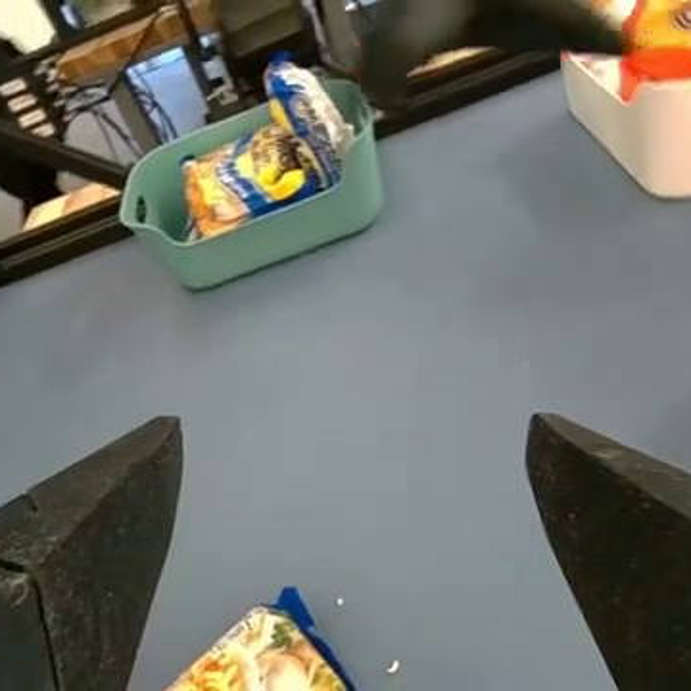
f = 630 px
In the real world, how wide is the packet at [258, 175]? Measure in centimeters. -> That'd be about 10.6 centimeters.
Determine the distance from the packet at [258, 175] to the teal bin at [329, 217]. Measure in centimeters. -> Approximately 6.2 centimeters.
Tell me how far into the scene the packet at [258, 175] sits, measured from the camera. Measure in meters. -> Somewhere near 0.473 meters.
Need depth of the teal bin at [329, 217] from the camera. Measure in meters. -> Approximately 0.476 meters.
